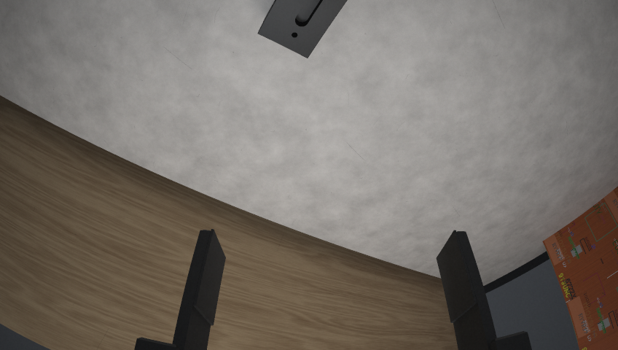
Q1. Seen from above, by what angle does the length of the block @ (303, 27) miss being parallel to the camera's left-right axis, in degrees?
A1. 59

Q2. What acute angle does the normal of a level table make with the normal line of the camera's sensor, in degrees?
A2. 46

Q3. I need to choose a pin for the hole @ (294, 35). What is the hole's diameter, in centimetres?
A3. 0.7

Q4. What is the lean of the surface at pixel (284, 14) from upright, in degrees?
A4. 90

